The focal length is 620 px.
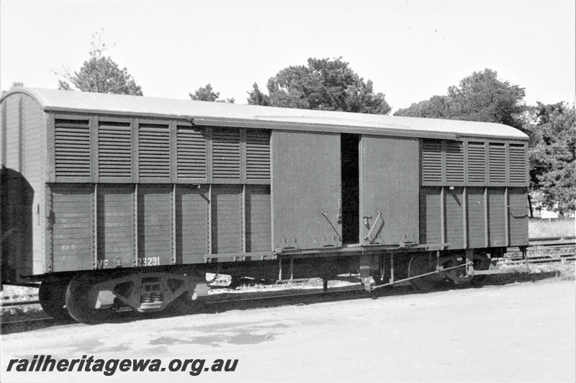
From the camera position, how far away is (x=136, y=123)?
34.6 feet

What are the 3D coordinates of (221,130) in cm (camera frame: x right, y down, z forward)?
(-123, -113, 1140)

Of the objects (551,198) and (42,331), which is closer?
(42,331)

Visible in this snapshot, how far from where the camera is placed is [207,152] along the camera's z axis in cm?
1124

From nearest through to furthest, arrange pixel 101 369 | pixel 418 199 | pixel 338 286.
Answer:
pixel 101 369 < pixel 418 199 < pixel 338 286

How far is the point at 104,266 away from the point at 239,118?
3.63 meters

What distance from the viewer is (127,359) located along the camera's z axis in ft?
24.8

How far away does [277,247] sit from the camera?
1179 cm

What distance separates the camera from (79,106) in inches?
395

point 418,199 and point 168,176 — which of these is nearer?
point 168,176

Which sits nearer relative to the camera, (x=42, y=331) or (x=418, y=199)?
(x=42, y=331)

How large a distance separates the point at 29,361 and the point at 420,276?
904cm

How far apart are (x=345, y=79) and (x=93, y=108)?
3940cm

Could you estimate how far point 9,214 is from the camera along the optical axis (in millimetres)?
10281

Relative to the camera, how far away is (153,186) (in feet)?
35.2

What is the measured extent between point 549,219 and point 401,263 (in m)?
32.5

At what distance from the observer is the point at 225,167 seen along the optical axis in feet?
37.4

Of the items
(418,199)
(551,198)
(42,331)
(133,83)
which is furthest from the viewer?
(551,198)

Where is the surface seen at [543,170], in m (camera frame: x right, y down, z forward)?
(21.62, -1.73, 52.03)

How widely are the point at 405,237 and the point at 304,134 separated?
10.7 ft

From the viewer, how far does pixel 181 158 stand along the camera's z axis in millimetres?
10977

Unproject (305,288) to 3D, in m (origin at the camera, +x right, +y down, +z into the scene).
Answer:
(0.44, 2.44, 15.49)

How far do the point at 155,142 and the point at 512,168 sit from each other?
29.3ft
